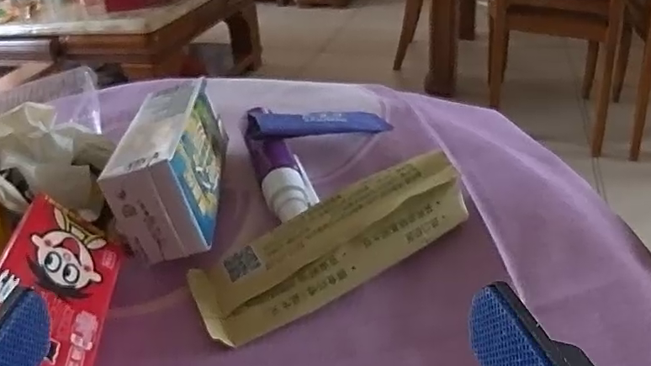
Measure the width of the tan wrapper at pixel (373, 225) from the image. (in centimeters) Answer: 3.9 cm
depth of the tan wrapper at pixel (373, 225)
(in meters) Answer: 0.216 m
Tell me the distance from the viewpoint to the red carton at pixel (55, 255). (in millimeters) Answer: 180 mm
